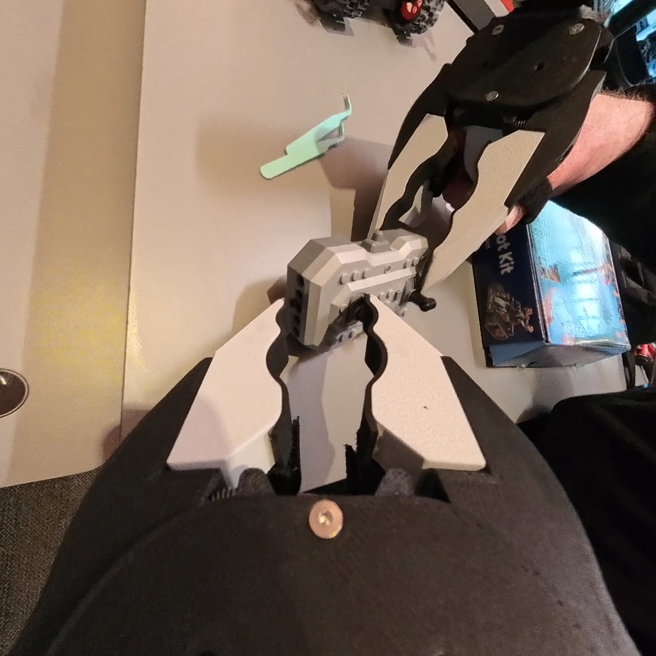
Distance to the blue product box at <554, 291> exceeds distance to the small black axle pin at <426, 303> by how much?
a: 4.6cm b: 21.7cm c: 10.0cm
c
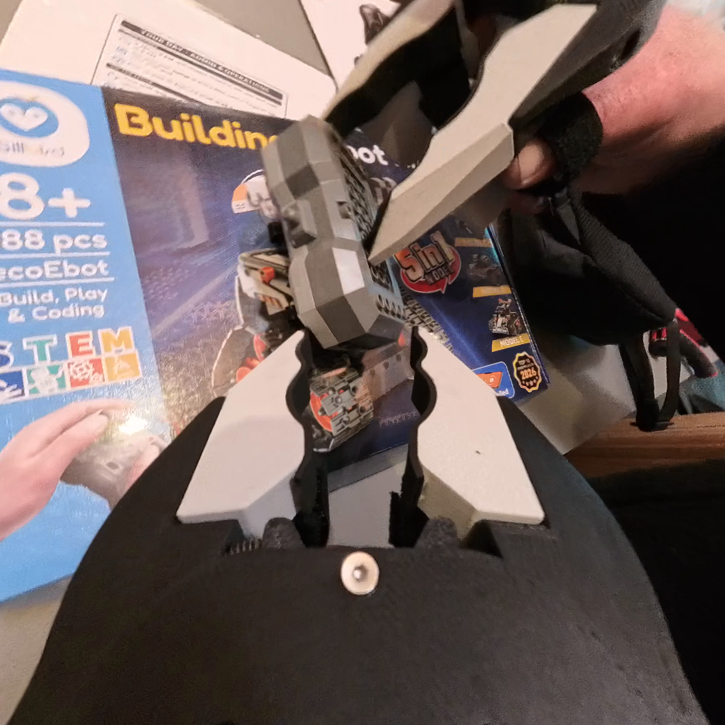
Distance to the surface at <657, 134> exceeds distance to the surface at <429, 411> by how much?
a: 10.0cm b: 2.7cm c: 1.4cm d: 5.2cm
d
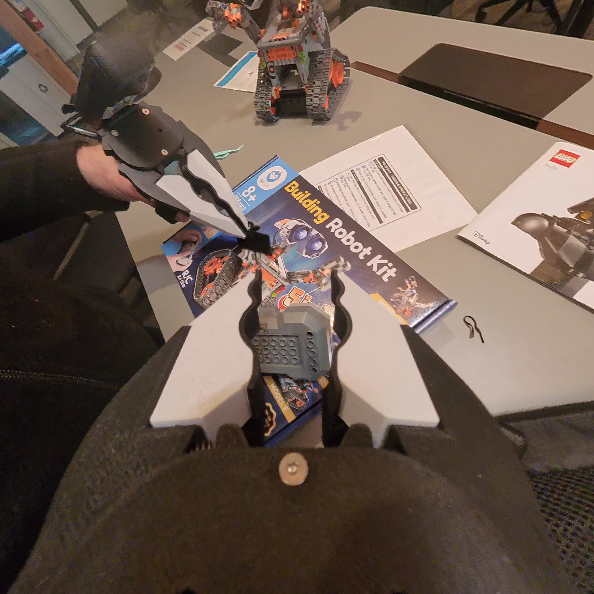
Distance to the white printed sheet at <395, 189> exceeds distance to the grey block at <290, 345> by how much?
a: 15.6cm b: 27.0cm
a
